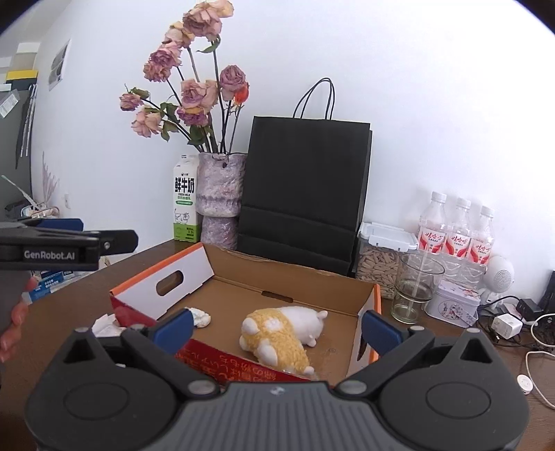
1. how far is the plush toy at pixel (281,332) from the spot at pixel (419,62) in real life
Roughly 61.9 centimetres.
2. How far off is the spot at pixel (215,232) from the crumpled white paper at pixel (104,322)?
Straight line: 37.2 centimetres.
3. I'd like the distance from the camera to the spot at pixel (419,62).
About 40.2 centimetres.
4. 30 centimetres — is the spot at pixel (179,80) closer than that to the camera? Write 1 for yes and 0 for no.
0
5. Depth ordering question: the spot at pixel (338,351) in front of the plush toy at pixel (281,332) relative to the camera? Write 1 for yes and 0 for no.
0
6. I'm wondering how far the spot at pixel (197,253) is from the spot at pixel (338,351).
Looks like 30.3 centimetres.
